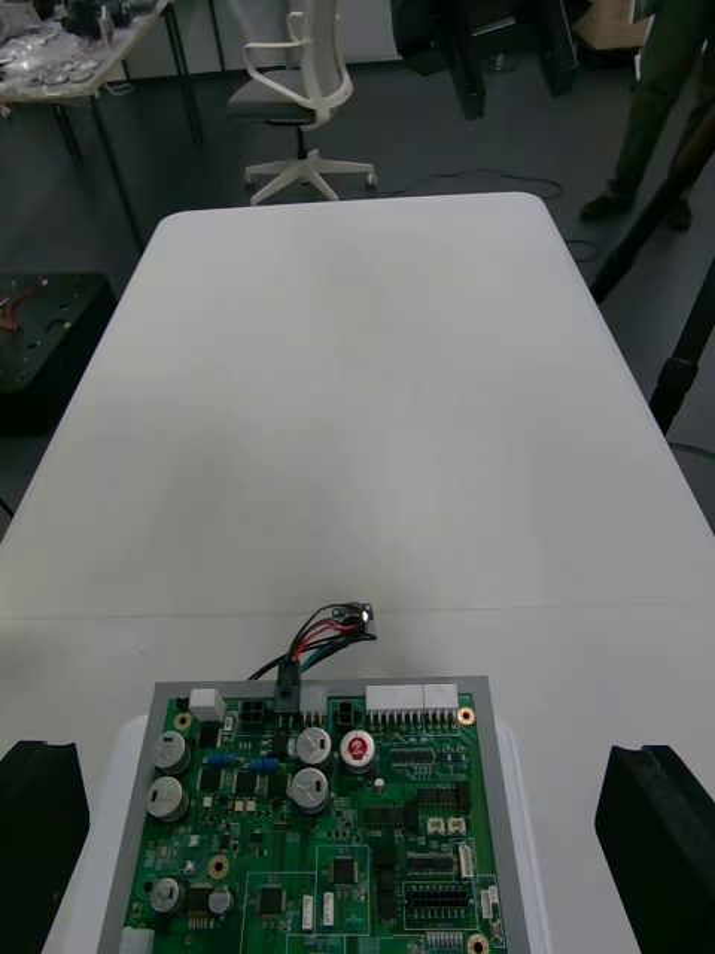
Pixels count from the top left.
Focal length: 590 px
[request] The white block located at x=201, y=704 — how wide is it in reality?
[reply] 2.0 cm
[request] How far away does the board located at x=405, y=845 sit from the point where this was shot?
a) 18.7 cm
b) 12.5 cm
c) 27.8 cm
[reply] c) 27.8 cm
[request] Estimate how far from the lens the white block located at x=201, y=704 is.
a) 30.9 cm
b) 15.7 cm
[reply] a) 30.9 cm
